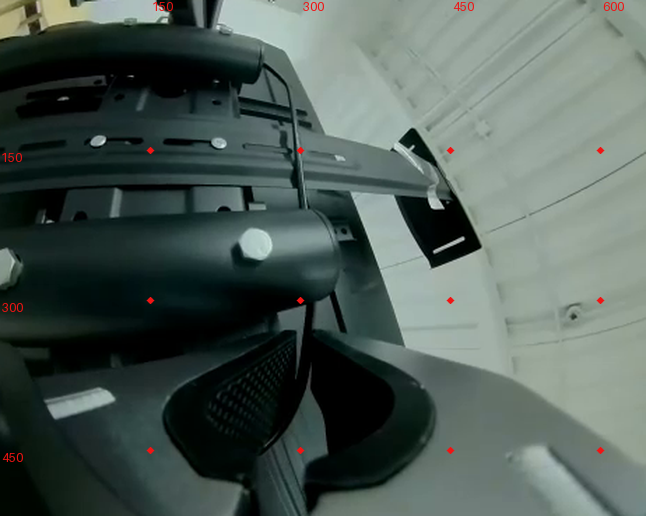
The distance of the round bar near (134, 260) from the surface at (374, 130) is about 204.8 cm.
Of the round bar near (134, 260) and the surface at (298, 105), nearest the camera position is the round bar near (134, 260).
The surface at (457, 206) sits 31.2 cm from the camera.
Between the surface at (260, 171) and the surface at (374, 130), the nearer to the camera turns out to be the surface at (260, 171).
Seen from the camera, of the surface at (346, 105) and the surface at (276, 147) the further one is the surface at (346, 105).
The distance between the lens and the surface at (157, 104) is 11.5 cm.
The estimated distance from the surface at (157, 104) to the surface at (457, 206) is 41.5 cm.
